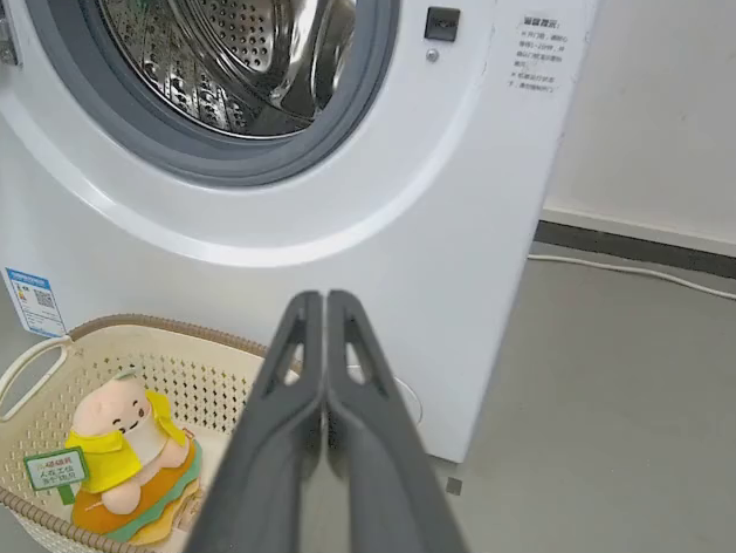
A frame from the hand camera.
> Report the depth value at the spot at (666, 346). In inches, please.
34.9 inches
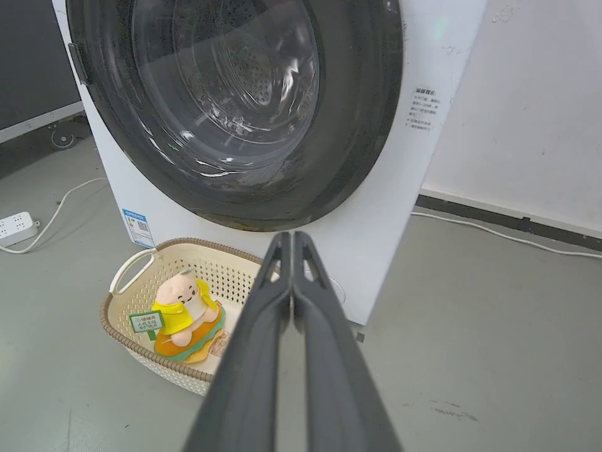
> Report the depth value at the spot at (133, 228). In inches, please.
28.4 inches
